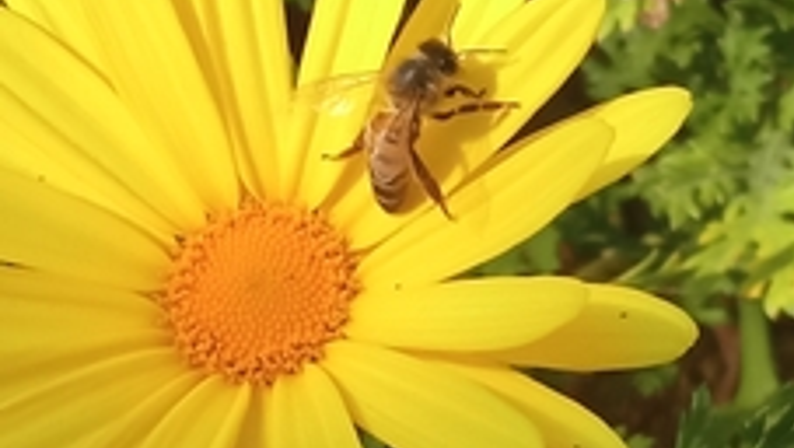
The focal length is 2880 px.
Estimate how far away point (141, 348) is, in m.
0.222
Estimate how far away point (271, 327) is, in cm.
22.1
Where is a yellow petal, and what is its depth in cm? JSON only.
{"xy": [239, 8], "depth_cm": 22.6}
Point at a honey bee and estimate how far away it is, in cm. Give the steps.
Location: (407, 120)
Edges: (376, 201), (452, 47)
Apparent size = sqrt((452 - 376)^2 + (201 - 47)^2) = 172 px
Actual size ≈ 1.3 cm
Depth = focal length * actual size / apparent size = 2880 * 1.3 / 172 = 21.8 cm
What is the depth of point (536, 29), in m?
0.218
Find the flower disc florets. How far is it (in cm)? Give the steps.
Location: (260, 292)
Edges: (180, 344), (341, 239)
Apparent size = sqrt((341 - 180)^2 + (344 - 239)^2) = 192 px
Actual size ≈ 1.5 cm
Depth = focal length * actual size / apparent size = 2880 * 1.5 / 192 = 22.5 cm
